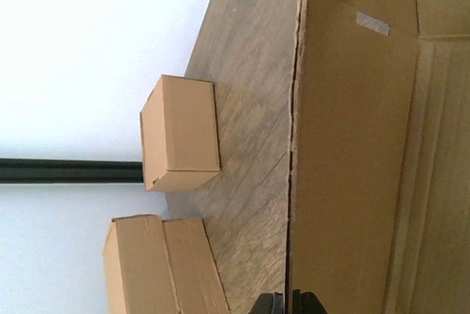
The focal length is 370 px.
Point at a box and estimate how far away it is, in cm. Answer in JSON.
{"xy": [178, 115], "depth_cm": 40.8}
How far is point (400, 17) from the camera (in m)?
0.157
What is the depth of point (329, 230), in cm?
14.3
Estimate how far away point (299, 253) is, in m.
0.129
